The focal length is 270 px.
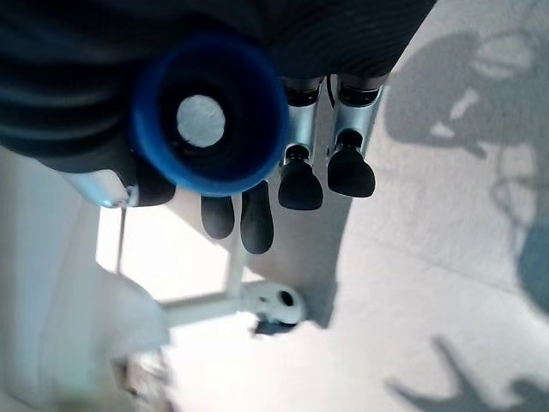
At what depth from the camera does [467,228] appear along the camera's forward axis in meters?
0.423

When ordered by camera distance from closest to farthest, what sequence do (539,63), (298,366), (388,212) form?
(539,63)
(388,212)
(298,366)

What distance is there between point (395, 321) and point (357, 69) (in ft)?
1.709

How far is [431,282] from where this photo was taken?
0.458m

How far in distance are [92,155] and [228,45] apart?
4.1cm

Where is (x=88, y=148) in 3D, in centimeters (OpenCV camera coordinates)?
(-3.9, -1.6, 6.2)

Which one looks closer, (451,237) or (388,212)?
(451,237)

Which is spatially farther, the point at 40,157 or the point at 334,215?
the point at 334,215

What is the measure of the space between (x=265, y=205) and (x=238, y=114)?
0.063 m

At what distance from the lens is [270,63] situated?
69 millimetres

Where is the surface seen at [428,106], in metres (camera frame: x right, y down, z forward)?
(0.278, -0.189, 0.456)

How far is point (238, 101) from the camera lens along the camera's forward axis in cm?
7.4

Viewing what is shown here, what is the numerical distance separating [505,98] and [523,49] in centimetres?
6.6

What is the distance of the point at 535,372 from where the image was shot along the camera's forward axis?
14.36 inches

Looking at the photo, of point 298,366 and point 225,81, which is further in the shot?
point 298,366

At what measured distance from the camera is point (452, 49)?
42.7cm

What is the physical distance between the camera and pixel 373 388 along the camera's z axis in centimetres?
53.6

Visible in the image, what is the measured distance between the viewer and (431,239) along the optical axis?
0.457m

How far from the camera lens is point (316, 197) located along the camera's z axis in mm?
137

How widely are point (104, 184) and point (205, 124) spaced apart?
3.4 cm

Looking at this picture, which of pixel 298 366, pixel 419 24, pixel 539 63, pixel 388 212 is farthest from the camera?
pixel 298 366

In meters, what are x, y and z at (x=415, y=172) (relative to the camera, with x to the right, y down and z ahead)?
(0.267, -0.080, 0.473)

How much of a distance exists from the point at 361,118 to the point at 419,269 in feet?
1.409
